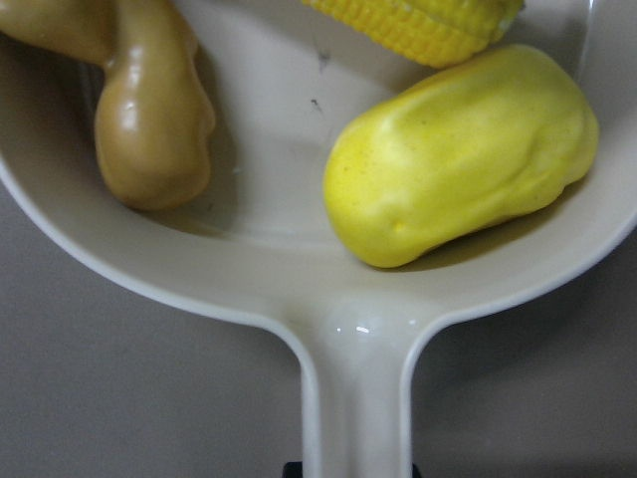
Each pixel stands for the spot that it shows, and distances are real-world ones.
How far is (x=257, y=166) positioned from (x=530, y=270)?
0.341 feet

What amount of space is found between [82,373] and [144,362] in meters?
0.023

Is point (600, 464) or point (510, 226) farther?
point (600, 464)

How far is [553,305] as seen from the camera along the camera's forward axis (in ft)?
0.675

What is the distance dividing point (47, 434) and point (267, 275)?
10.5cm

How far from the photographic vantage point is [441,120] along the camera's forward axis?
142 mm

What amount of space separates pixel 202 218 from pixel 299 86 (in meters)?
0.063

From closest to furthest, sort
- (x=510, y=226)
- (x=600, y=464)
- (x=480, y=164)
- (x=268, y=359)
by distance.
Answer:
1. (x=480, y=164)
2. (x=510, y=226)
3. (x=268, y=359)
4. (x=600, y=464)

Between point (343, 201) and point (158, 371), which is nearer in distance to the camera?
point (343, 201)

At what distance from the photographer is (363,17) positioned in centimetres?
15.0

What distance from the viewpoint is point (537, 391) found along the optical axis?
0.204 metres

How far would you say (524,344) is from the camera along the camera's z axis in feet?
0.667

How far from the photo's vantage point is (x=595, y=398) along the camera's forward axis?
0.209 meters

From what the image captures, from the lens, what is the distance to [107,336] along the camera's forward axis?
0.176 meters

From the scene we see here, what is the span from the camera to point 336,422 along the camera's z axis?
0.129 metres

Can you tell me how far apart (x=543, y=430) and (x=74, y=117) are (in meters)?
0.230

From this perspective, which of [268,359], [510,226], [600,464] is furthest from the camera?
[600,464]

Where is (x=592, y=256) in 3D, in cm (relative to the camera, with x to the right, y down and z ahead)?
(8.0, 0.4, 13.6)

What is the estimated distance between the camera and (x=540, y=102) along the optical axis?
144mm

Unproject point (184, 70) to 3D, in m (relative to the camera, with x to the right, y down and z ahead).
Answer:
(-0.044, -0.056, 0.152)

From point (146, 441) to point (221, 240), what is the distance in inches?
3.26

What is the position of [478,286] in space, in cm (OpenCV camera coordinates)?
(4.9, 1.4, 14.3)
